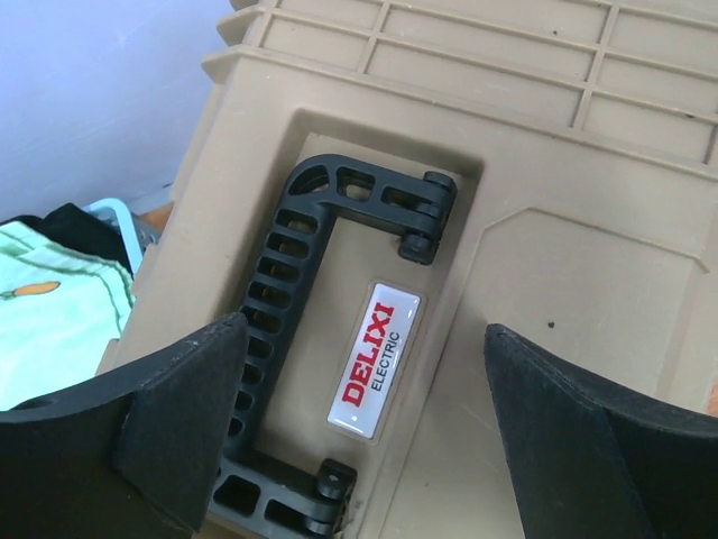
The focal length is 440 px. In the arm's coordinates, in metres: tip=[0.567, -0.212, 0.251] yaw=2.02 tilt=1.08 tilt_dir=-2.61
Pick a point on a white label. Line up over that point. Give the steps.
White label: at (360, 399)
Spot straight below the gripper: (373, 333)
Error right in the image ≈ -0.005 m
Error up in the image ≈ -0.026 m
Image right, in the arm's axes = (cos(yaw), sin(yaw)) = (cos(2.02), sin(2.02)) = (-0.434, 0.901)
Image up, in the arm's axes = (-sin(yaw), cos(yaw)) = (-0.901, -0.434)
Move = error right × image right + error up × image up = -0.005 × (-0.434, 0.901) + (-0.026) × (-0.901, -0.434) = (0.026, 0.007) m
Target = tip + move = (0.567, -0.212) + (0.026, 0.007) = (0.593, -0.205) m
Distance to move = √(0.026² + 0.007²) = 0.027 m
Lined up already (within 0.02 m)? 0.027 ≥ 0.02, so no
